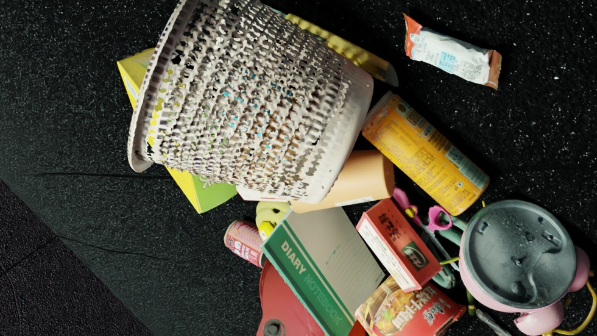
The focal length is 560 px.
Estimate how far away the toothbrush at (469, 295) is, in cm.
74.8
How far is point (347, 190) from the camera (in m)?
0.647
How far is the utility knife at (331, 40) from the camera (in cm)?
61.7
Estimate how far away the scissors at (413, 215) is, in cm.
68.3
